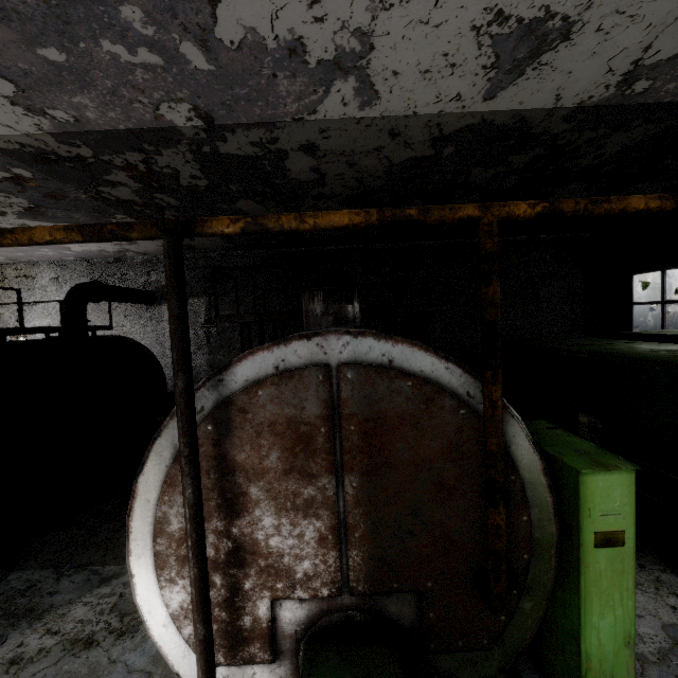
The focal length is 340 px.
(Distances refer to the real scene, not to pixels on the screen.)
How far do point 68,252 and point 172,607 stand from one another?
14472 mm

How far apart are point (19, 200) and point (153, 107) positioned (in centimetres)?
555

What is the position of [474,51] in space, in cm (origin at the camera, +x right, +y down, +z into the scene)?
(160, -340, 401)

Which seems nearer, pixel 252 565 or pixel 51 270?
pixel 252 565

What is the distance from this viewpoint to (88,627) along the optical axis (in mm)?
4414

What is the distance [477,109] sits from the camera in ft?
17.0

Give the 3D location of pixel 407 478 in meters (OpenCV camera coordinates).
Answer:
(0.56, 1.14, 2.78)

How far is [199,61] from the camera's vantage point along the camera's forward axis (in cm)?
396

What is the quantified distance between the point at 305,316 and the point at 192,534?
94.0 inches

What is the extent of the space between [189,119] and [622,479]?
676 cm

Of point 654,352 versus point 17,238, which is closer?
point 17,238

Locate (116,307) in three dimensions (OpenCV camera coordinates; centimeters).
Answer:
(-937, -131, 1425)

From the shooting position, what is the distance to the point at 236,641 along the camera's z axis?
2840mm

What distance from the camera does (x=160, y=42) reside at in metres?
3.66

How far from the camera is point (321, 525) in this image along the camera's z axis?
279cm

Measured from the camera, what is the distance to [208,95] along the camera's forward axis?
4543 mm

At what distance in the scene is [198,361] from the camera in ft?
47.2

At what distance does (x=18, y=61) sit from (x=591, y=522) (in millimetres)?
7469

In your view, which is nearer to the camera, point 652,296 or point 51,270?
point 51,270

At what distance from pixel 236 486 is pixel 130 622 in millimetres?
3586

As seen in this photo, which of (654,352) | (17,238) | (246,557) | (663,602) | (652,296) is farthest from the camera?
(652,296)

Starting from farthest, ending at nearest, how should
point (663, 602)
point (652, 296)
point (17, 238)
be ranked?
point (652, 296)
point (663, 602)
point (17, 238)

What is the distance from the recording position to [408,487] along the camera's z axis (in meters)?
2.78
